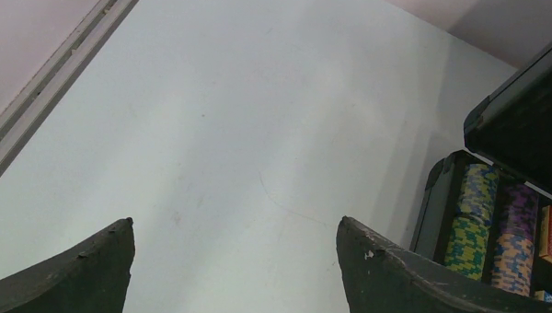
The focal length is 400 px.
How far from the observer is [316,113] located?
50.6 centimetres

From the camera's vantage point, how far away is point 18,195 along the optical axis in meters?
0.352

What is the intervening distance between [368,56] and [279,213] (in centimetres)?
28.1

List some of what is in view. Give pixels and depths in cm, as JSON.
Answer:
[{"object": "case", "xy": [443, 205], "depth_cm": 44.1}]

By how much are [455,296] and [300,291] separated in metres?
0.341

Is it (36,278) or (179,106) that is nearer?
(36,278)

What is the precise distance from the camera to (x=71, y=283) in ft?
0.287

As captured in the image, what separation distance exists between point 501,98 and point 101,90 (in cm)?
43.3

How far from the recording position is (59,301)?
81 mm

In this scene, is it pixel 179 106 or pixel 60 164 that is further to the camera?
pixel 179 106

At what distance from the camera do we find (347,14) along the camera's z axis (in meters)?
0.606

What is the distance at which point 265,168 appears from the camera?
0.448 meters

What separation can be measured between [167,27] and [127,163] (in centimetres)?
19.4

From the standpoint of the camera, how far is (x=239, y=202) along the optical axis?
1.382 feet

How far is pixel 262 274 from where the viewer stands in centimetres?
39.5

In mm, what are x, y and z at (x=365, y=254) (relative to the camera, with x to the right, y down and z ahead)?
(26, 29, 117)

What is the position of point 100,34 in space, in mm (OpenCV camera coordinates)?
(-214, -149, 471)

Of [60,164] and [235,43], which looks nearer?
[60,164]
